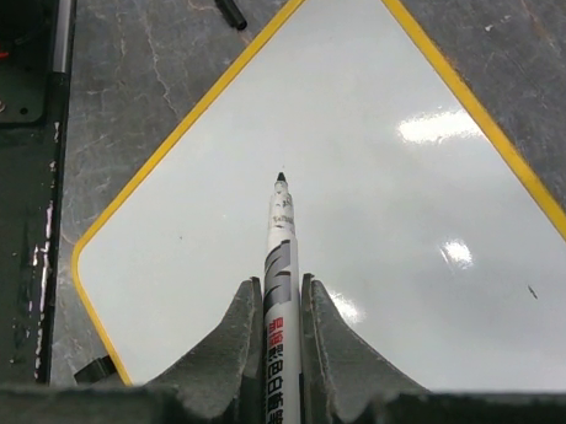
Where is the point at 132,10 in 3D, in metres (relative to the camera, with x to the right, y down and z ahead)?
(-0.134, -0.180, 0.482)

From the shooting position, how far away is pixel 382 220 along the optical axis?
23.6 cm

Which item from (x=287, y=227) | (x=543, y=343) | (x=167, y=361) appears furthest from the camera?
(x=167, y=361)

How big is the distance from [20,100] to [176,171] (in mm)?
209

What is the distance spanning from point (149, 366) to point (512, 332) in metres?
0.21

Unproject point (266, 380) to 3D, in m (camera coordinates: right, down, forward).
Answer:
(-0.003, 0.035, 0.108)

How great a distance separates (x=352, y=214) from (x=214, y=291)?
94 mm

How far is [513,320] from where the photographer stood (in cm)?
20.8

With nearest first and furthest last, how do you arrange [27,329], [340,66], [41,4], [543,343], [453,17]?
[543,343] → [340,66] → [27,329] → [41,4] → [453,17]

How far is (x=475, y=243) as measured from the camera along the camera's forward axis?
0.725ft

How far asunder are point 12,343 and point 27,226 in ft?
0.29

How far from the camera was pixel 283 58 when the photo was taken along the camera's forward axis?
10.40 inches

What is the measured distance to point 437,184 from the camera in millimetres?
227

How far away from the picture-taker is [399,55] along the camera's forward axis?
234 mm

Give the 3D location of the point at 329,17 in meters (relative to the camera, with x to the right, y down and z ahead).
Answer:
(0.022, -0.090, 0.250)

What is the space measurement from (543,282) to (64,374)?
320 mm

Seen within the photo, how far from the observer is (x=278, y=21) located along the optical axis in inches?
10.43

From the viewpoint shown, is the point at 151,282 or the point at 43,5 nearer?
the point at 151,282

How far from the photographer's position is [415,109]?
0.760 feet

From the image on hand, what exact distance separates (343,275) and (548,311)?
86 millimetres

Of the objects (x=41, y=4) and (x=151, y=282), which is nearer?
(x=151, y=282)

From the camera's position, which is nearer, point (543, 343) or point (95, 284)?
point (543, 343)

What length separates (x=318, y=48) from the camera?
9.99 inches
